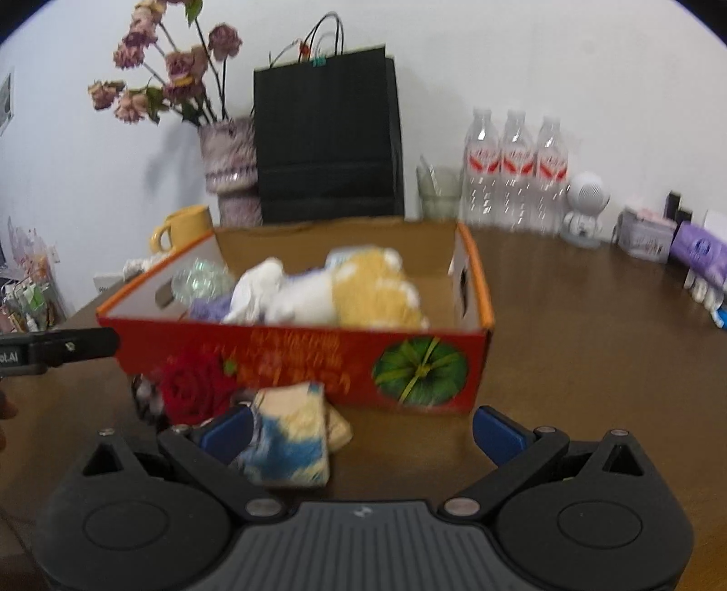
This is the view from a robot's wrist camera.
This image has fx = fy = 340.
Prompt: I'd like the distance from the camera to the red cardboard box seen at column 296, row 359. Measure in centimeters. No need to be exact. Format: JSON
Response: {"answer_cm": 22}

Prompt: I want to know how far the spot at column 232, row 128 is from the camera. Measure in centimeters. No need to be exact. Format: JSON
Response: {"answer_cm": 52}

Prompt: From the camera's point of view, is the white figurine seen at column 584, row 209 or the spot at column 146, row 189 farther away? Format: JSON
Response: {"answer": "spot at column 146, row 189"}

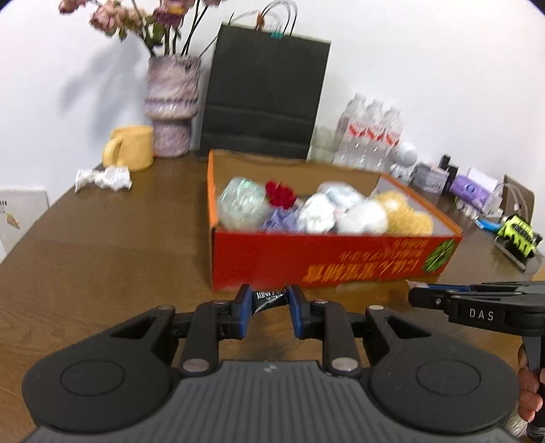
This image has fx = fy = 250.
Prompt: I'd like the distance from the camera to the vase seen at column 172, row 106. Measure in centimeters. No need to be exact. Format: JSON
Response: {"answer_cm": 48}

Prompt: I want to know how far the yellow mug seen at column 131, row 152 is from the camera. Measure in centimeters. No need to be exact. Format: JSON
Response: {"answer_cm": 43}

Prompt: From the camera's point of view, is the black paper bag seen at column 266, row 92 or the crumpled white tissue seen at column 104, row 178 farther away? Format: JSON
Response: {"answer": "black paper bag"}

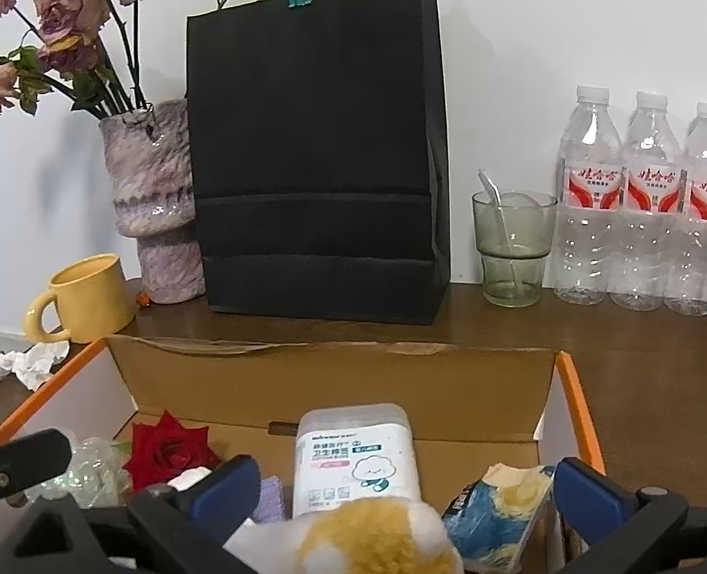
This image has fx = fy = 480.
Prompt: I'd like the distance from the camera to the open cardboard box seen at column 343, row 380. Measure in centimeters. No need to be exact. Format: JSON
Response: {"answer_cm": 30}

Prompt: I want to know how far the spot at column 447, row 243 is from the camera. Measure in centimeters. No need to be exact. Format: JSON
Response: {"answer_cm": 50}

Prompt: From the camera's point of view, is the spot at column 457, row 437 or the spot at column 36, row 371 farther away? Format: JSON
Response: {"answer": "spot at column 36, row 371"}

